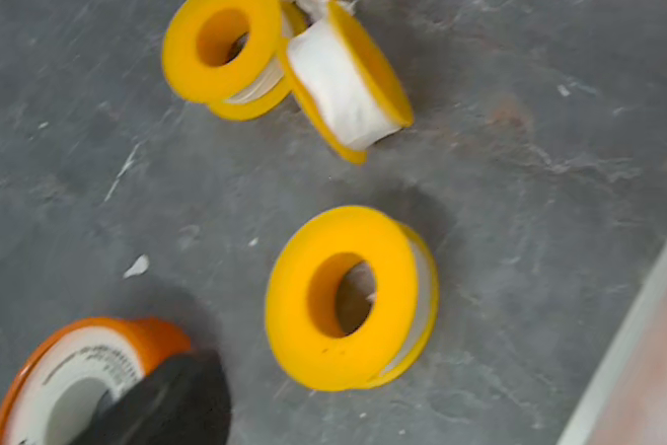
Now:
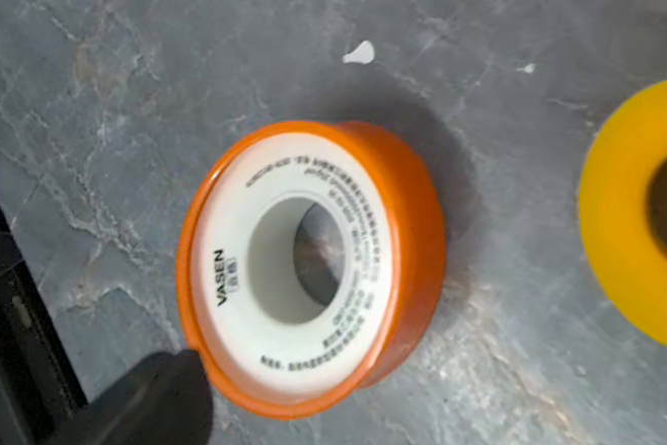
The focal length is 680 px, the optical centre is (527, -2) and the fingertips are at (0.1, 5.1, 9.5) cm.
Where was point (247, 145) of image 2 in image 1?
[43, 352]
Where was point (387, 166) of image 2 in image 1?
[147, 335]
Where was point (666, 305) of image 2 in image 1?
[323, 364]
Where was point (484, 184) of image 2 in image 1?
[227, 335]
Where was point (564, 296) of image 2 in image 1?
[285, 397]
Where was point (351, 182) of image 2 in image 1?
[119, 355]
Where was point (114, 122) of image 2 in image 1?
out of view
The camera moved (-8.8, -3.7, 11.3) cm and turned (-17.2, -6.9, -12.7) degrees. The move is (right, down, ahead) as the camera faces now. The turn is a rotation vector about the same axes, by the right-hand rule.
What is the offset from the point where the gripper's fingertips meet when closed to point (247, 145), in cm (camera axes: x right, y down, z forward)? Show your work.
In image 1: (43, 352)
Lens distortion: small, but non-square pixels can throw off triangulation
Estimated depth ~ 19.1 cm
Right of the camera ~ -7.9 cm
Down from the camera ~ 3.9 cm
Offset = (right, down, depth) - fingertips = (-7.9, 3.9, 19.1) - (0.1, 5.1, 9.5) = (-8.0, -1.2, 9.6) cm
Would the fingertips close on that exact spot? no
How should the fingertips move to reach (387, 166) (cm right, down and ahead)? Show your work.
In image 1: (147, 335)
Lens distortion: small
With the camera's turn undone = (147, 335) rotated by (17.2, 6.9, 12.7) degrees = (237, 28)
Parallax in x = 237 - 387 = -150 px
Pixels from centre = 237 - 527 = -290 px
Depth = (focal length * move right - pixels from centre * move ahead) / parallax = (680 * (-8.8) - (-290) * 11.3) / (-150) = (-5984 - (-3277)) / (-150) = -2707 / (-150) = 18.0 cm
Right of the camera ~ -3.7 cm
Down from the camera ~ 4.2 cm
Offset = (right, down, depth) - fingertips = (-3.7, 4.2, 18.0) - (0.1, 5.1, 9.5) = (-3.8, -0.9, 8.5) cm
Would the fingertips close on that exact spot? no
